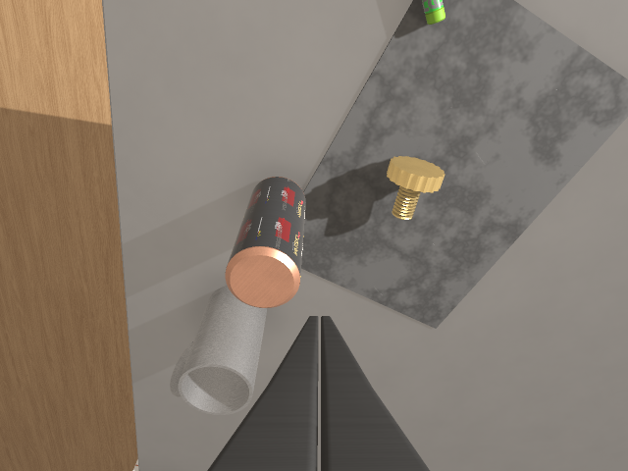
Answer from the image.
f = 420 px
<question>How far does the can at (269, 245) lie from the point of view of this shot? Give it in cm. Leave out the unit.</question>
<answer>28.8</answer>
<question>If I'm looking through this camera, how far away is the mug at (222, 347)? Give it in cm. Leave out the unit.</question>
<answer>38.5</answer>
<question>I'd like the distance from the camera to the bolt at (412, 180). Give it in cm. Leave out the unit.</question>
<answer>35.1</answer>
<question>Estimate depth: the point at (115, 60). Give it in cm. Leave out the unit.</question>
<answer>35.3</answer>
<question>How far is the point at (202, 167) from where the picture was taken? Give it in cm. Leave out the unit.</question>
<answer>39.9</answer>
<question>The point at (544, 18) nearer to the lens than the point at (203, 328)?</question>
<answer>yes</answer>
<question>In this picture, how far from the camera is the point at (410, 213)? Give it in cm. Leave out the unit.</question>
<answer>38.3</answer>
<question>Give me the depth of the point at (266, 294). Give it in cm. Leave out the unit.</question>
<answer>30.1</answer>
